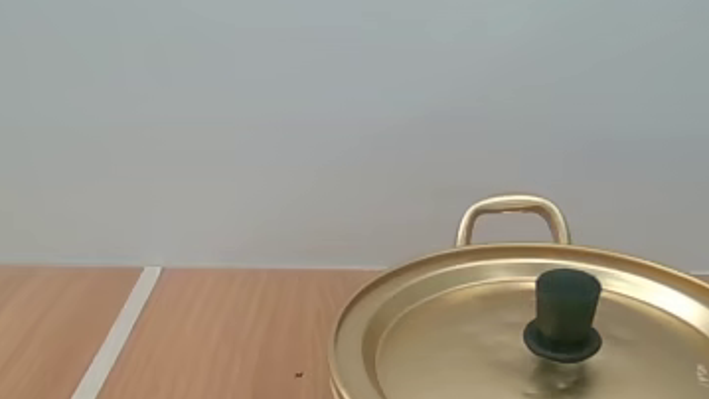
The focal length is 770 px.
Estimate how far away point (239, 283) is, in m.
0.478
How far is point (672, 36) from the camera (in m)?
0.414
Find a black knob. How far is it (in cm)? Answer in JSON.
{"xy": [561, 336], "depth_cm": 26.9}
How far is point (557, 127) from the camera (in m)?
0.444
